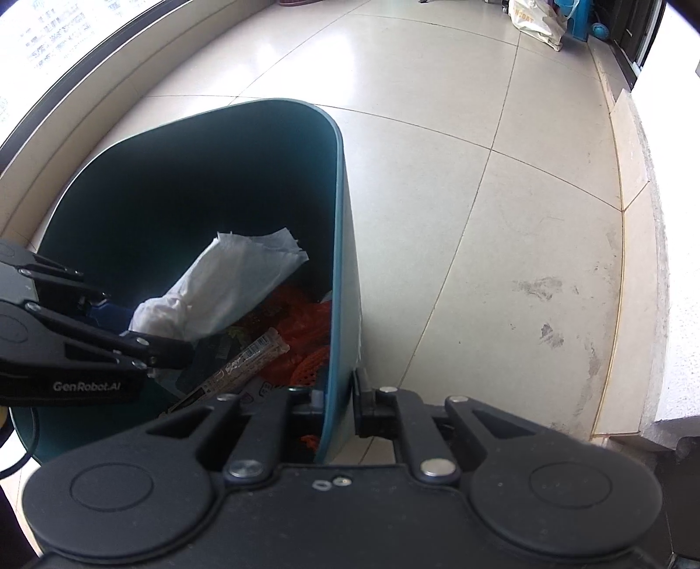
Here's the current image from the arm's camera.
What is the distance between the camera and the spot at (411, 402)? 97 millimeters.
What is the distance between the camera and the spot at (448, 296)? 441 millimeters.
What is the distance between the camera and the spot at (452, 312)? 432 millimeters.
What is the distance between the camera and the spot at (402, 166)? 534 millimeters.
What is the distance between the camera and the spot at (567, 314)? 410 millimeters.
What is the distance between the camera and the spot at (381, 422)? 98 millimeters.
